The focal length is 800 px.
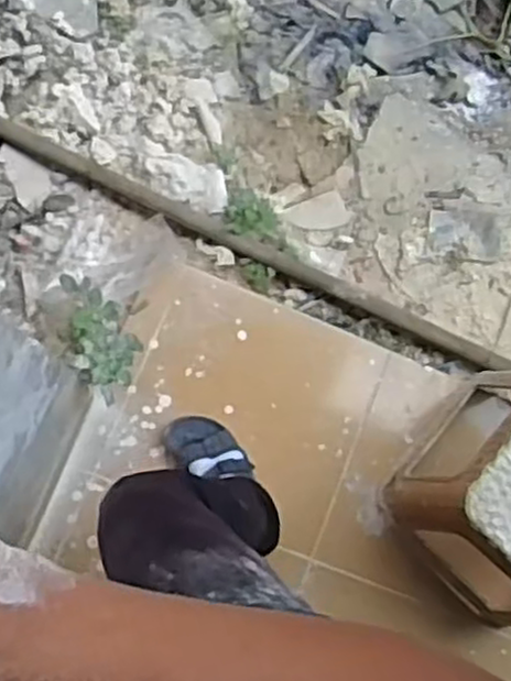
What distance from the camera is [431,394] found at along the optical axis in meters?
1.392

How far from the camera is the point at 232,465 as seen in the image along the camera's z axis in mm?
1313

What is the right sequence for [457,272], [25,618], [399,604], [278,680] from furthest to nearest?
[457,272], [399,604], [278,680], [25,618]

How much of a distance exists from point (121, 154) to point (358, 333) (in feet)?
1.763

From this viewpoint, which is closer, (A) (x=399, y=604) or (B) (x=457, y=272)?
(A) (x=399, y=604)

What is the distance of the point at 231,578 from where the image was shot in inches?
26.20

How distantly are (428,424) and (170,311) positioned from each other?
48.9cm

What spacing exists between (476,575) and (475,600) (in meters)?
0.066

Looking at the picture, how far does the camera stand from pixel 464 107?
1.503 m

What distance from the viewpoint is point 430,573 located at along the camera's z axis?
132.5 cm

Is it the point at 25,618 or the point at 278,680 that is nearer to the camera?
the point at 25,618

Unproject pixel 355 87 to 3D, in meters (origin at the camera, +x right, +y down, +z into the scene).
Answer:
(0.193, -0.481, 1.515)

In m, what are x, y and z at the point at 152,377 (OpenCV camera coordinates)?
(-0.169, 0.063, 1.379)

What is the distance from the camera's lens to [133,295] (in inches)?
54.76

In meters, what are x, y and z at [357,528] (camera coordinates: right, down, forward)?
(0.176, 0.320, 1.354)

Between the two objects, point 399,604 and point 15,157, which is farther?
point 15,157

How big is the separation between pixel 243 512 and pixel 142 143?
0.788 m

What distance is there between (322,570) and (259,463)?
206 mm

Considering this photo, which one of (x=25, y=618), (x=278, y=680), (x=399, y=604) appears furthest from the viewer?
(x=399, y=604)

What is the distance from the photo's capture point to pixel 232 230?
1457 millimetres

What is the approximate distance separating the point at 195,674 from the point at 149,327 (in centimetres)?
111.4

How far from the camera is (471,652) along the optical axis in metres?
1.313

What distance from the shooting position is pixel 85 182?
1.483 meters
